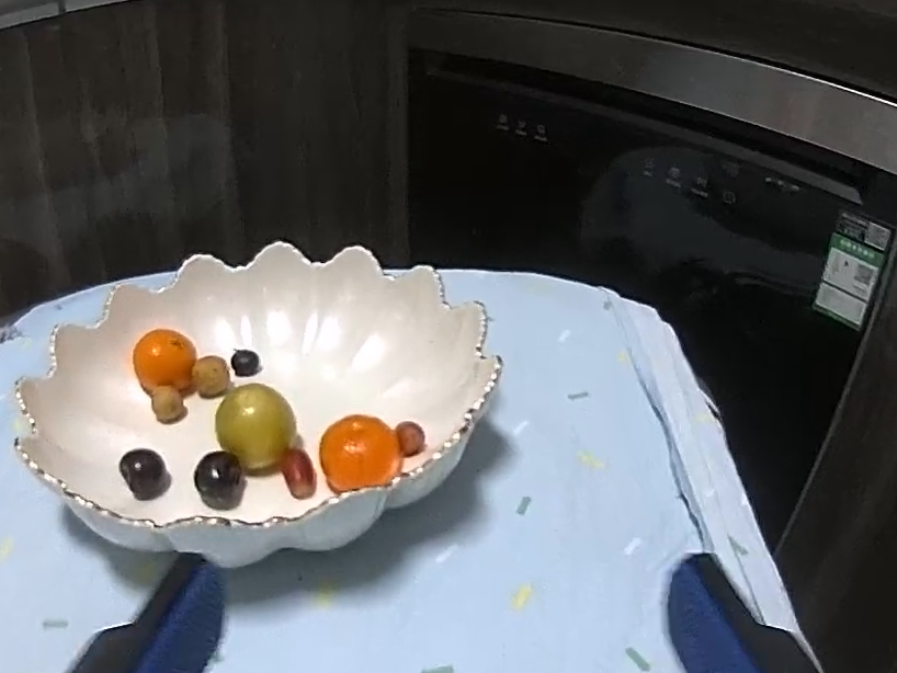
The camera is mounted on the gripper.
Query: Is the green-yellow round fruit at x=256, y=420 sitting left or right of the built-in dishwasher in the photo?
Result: Left
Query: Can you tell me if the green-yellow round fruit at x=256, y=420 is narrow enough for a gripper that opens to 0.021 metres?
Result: No
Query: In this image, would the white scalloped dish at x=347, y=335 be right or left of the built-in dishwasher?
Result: Left
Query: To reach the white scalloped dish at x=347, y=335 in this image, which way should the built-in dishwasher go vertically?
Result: Down
